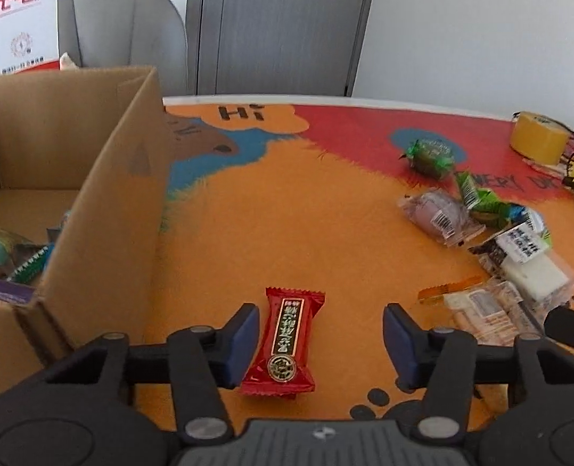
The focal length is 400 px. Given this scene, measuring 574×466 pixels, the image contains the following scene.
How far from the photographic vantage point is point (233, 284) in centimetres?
24.0

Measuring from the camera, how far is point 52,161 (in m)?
0.263

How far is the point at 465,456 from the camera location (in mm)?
51

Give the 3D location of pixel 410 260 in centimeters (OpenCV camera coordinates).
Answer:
(8.8, 2.0, 27.3)

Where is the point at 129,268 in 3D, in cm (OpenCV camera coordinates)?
(-7.0, 1.6, 16.6)

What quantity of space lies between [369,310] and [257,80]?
1820 millimetres

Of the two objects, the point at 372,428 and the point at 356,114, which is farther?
the point at 356,114

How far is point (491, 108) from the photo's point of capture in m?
1.021

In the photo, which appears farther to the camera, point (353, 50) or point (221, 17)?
point (353, 50)

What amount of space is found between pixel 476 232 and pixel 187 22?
172.5 centimetres

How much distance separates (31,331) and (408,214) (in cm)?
27.7

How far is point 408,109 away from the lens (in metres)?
0.520

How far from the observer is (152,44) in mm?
775

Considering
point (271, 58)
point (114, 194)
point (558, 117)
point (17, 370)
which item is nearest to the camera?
point (17, 370)

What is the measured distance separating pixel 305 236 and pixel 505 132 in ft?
1.389

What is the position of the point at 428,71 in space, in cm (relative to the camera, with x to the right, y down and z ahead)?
(51.9, -60.2, 132.2)

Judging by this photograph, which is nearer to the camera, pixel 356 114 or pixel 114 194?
pixel 114 194

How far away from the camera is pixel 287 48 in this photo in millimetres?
1783

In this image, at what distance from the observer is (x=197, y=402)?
0.070 meters

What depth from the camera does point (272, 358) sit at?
0.597 ft

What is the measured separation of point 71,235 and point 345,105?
1.462ft

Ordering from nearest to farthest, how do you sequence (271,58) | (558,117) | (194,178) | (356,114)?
1. (194,178)
2. (356,114)
3. (558,117)
4. (271,58)

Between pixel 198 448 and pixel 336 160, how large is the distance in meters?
0.342
